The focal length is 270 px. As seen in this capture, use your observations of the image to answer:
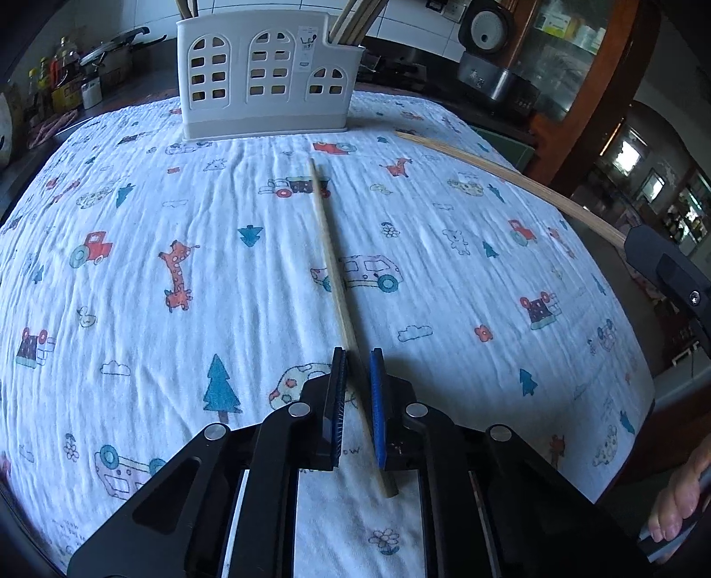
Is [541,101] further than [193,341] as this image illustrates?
Yes

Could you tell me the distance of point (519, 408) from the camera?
0.131 m

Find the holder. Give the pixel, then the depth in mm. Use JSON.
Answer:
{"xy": [262, 76], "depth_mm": 196}

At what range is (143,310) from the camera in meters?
0.118

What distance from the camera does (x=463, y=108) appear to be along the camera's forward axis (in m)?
0.649

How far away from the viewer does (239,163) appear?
207 millimetres

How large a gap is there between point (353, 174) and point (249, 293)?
0.466 feet

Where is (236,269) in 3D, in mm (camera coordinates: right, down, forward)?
(-70, -10, 146)

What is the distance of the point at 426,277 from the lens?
0.173 m

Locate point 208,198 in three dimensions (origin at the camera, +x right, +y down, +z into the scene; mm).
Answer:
(-113, -67, 175)

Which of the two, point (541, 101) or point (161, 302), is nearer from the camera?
point (161, 302)

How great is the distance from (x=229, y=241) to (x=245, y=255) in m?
0.017

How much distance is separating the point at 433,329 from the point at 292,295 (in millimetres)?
81

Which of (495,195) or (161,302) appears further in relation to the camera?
(495,195)

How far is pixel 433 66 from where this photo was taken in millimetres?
894

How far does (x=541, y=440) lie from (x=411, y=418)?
12.1 centimetres

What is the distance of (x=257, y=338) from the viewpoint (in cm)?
12.7

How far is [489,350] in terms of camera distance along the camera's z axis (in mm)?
151

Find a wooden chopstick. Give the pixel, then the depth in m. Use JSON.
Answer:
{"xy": [331, 262], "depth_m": 0.158}
